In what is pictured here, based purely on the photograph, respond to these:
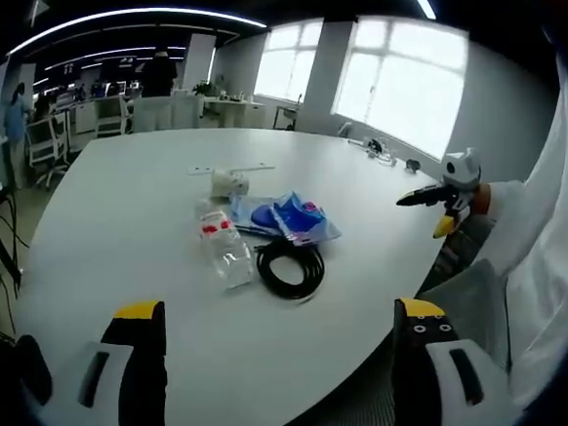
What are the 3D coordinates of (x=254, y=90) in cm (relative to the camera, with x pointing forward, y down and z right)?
(418.4, -288.7, -68.6)

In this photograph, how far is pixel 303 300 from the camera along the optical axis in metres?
0.283

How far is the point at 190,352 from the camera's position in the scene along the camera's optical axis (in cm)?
17.8

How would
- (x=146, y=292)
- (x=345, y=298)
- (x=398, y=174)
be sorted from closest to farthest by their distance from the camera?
(x=146, y=292), (x=345, y=298), (x=398, y=174)

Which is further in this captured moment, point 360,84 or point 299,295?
point 360,84

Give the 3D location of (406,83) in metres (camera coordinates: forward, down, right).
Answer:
(1.816, -1.586, 1.513)

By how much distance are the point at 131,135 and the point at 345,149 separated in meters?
1.301

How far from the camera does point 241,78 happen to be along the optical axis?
449.7 cm

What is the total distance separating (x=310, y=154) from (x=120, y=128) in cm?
243.1

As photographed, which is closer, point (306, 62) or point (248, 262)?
point (248, 262)

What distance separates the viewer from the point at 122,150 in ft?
1.952

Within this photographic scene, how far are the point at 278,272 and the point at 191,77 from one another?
237.93 inches

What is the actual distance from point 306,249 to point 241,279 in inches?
5.09

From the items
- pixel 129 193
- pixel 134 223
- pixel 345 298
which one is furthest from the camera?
pixel 129 193

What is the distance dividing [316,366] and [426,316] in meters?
0.183

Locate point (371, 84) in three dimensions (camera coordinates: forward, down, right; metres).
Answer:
(2.190, -1.726, 1.184)

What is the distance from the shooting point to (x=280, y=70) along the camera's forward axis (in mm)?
3449

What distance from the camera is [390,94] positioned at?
6.664ft

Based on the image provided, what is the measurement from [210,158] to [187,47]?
5.799m

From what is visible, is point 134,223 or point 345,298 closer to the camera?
point 345,298

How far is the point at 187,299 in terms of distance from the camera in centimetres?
23.7

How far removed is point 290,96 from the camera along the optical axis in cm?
342.9

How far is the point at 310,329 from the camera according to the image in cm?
24.3
